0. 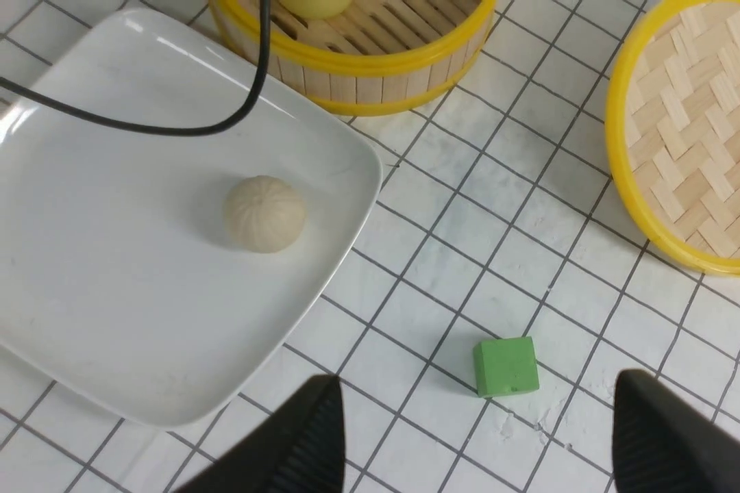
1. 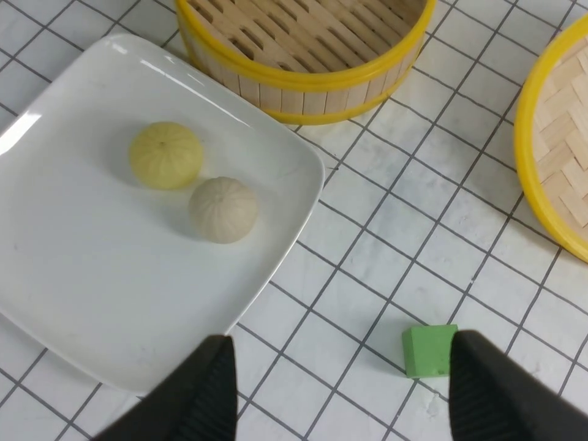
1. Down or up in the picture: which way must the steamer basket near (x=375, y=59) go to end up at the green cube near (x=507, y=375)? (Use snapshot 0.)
down
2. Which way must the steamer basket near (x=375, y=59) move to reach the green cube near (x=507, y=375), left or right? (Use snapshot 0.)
right
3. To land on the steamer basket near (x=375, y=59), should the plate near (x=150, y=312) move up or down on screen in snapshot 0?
up
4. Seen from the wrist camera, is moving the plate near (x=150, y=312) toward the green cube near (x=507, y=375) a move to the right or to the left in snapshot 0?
right
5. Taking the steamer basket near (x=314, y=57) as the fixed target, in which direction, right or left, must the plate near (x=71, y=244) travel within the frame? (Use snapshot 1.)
right
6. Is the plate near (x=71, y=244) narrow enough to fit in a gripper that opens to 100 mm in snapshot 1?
no
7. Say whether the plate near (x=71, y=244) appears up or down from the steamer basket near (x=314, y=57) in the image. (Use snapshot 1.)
down
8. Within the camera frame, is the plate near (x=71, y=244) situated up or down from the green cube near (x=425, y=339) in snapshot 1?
up
